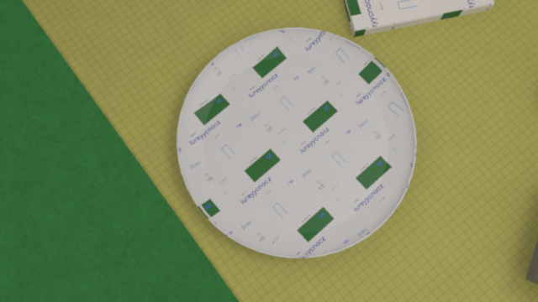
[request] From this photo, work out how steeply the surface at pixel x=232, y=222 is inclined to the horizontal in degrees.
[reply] 24°
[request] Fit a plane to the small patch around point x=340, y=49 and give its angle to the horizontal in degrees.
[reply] 29°
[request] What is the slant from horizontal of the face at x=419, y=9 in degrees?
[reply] 0°
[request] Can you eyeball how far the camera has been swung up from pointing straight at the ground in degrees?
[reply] 14°
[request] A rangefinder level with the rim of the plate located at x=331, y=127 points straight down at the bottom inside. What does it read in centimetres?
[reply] 1.6 cm
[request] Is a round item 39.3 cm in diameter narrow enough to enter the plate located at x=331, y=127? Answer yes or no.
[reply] No
